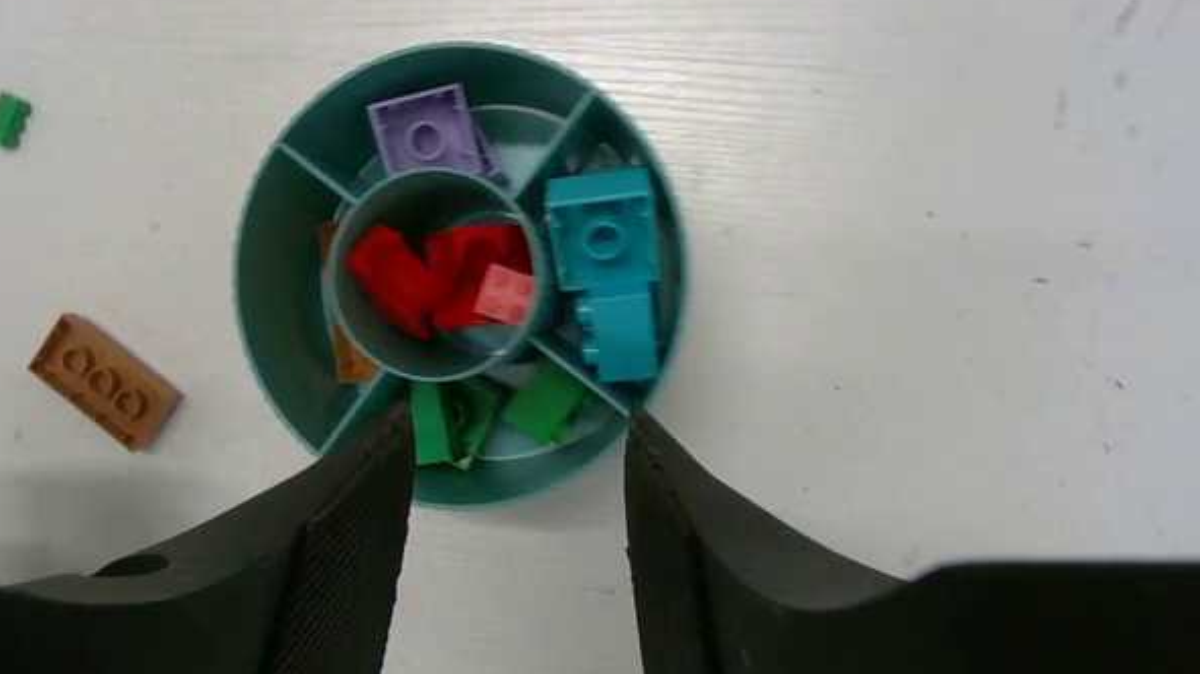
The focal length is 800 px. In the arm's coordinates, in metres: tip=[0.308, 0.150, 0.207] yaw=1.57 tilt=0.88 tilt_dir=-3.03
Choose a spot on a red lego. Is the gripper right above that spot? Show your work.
Red lego: at (403, 289)
Where the gripper would land: (581, 380)
Gap right in the picture ≈ -0.053 m
Gap up in the picture ≈ 0.030 m
Picture right, in the arm's axes = (cos(yaw), sin(yaw)) = (cos(1.57), sin(1.57)) = (0.001, 1.000)
Picture up, in the arm's axes = (-sin(yaw), cos(yaw)) = (-1.000, 0.001)
Move = gap right × picture right + gap up × picture up = -0.053 × (0.001, 1.000) + 0.030 × (-1.000, 0.001) = (-0.030, -0.053) m
Goal = tip + move = (0.308, 0.150) + (-0.030, -0.053) = (0.278, 0.097) m
Length of the move = √((-0.030)² + (-0.053)²) = 0.061 m
Lined up (within 0.02 m)? 0.061 ≥ 0.02, so no
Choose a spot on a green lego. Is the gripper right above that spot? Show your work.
Green lego: at (11, 112)
Where the gripper would land: (581, 380)
Gap right in the picture ≈ -0.270 m
Gap up in the picture ≈ 0.116 m
Picture right, in the arm's axes = (cos(yaw), sin(yaw)) = (cos(1.57), sin(1.57)) = (0.001, 1.000)
Picture up, in the arm's axes = (-sin(yaw), cos(yaw)) = (-1.000, 0.001)
Move = gap right × picture right + gap up × picture up = -0.270 × (0.001, 1.000) + 0.116 × (-1.000, 0.001) = (-0.116, -0.270) m
Goal = tip + move = (0.308, 0.150) + (-0.116, -0.270) = (0.192, -0.120) m
Length of the move = √((-0.116)² + (-0.270)²) = 0.294 m
Lined up (within 0.02 m)? 0.294 ≥ 0.02, so no
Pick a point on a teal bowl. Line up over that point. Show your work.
Teal bowl: at (295, 181)
Where the gripper would land: (581, 380)
Gap right in the picture ≈ -0.101 m
Gap up in the picture ≈ 0.069 m
Picture right, in the arm's axes = (cos(yaw), sin(yaw)) = (cos(1.57), sin(1.57)) = (0.001, 1.000)
Picture up, in the arm's axes = (-sin(yaw), cos(yaw)) = (-1.000, 0.001)
Move = gap right × picture right + gap up × picture up = -0.101 × (0.001, 1.000) + 0.069 × (-1.000, 0.001) = (-0.069, -0.101) m
Goal = tip + move = (0.308, 0.150) + (-0.069, -0.101) = (0.239, 0.049) m
Length of the move = √((-0.069)² + (-0.101)²) = 0.122 m
Lined up before the move (within 0.02 m)? 0.122 ≥ 0.02, so no
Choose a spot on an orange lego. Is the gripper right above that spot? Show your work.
Orange lego: at (78, 360)
Where the gripper would land: (581, 380)
Gap right in the picture ≈ -0.238 m
Gap up in the picture ≈ 0.002 m
Picture right, in the arm's axes = (cos(yaw), sin(yaw)) = (cos(1.57), sin(1.57)) = (0.001, 1.000)
Picture up, in the arm's axes = (-sin(yaw), cos(yaw)) = (-1.000, 0.001)
Move = gap right × picture right + gap up × picture up = -0.238 × (0.001, 1.000) + 0.002 × (-1.000, 0.001) = (-0.002, -0.238) m
Goal = tip + move = (0.308, 0.150) + (-0.002, -0.238) = (0.306, -0.088) m
Length of the move = √((-0.002)² + (-0.238)²) = 0.238 m
Lined up (within 0.02 m)? 0.238 ≥ 0.02, so no
